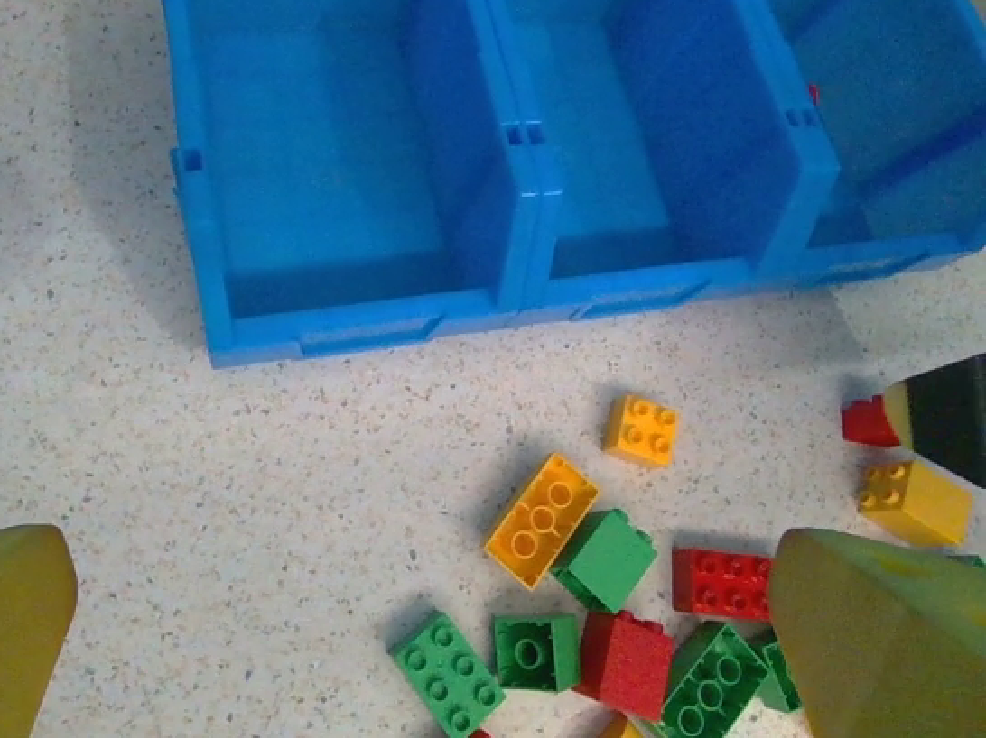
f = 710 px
1. Which direction, right or left in the image, do you nudge the red brick at (627, 652) to move it nearer the green brick at (437, 661)? Answer in JSON.
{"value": "left"}
2. A lid slides in horizontally and hides the red brick at (627, 652) only after hiding the green brick at (437, 661). From which side of the image does it enter: right or left? Answer in JSON.
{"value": "left"}
